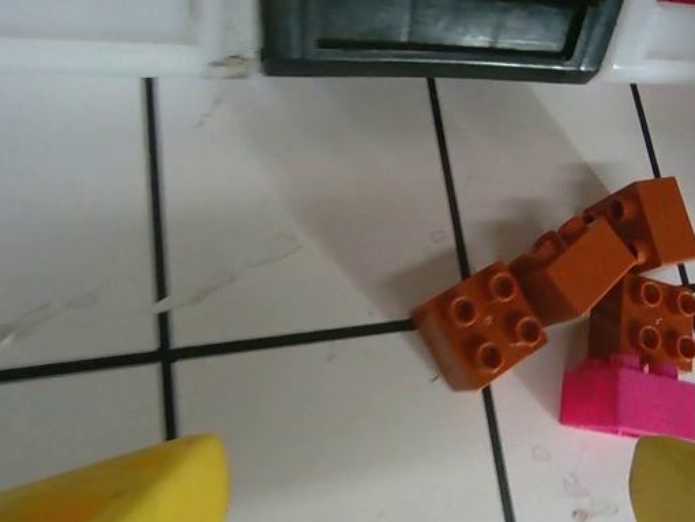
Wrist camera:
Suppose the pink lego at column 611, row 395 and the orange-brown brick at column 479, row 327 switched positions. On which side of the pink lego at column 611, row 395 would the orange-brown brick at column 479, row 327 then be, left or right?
Right.

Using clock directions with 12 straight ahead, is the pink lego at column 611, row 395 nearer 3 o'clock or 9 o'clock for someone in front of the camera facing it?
9 o'clock.

